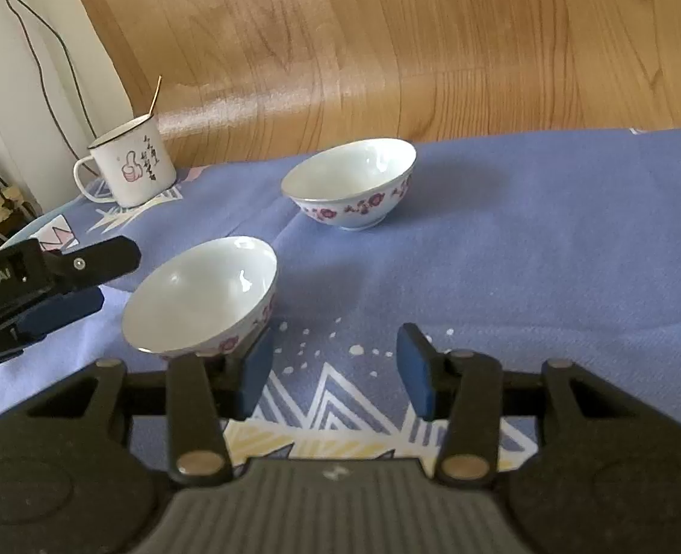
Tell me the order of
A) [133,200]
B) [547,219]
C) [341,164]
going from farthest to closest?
[133,200]
[341,164]
[547,219]

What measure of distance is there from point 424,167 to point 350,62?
17.8 centimetres

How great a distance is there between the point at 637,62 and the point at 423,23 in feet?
0.70

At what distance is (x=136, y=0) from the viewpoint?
454 millimetres

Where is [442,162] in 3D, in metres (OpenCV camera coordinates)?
(0.081, -0.089, 0.338)

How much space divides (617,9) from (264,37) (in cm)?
37.6

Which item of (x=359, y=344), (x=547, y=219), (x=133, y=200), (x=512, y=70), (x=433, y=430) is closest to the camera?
(x=433, y=430)

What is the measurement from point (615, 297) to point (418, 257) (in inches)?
4.47

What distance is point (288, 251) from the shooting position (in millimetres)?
301

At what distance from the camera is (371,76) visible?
0.43 metres

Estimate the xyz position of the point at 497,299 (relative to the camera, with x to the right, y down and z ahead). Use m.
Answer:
(0.077, 0.012, 0.212)

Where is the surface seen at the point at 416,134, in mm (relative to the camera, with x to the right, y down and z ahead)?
(74, -135, 408)

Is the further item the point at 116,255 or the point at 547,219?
the point at 547,219

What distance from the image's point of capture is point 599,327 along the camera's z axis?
0.576ft

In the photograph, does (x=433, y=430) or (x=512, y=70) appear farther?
(x=512, y=70)

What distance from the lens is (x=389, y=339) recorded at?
21.4cm

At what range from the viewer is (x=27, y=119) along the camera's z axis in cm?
56.3

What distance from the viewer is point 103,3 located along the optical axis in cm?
46.6

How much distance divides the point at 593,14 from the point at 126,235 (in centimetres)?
48.1

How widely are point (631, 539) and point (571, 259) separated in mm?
199

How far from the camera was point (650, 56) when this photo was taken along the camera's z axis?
0.30 meters

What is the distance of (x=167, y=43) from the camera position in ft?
1.61

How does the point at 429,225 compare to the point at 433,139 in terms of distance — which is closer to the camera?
the point at 429,225
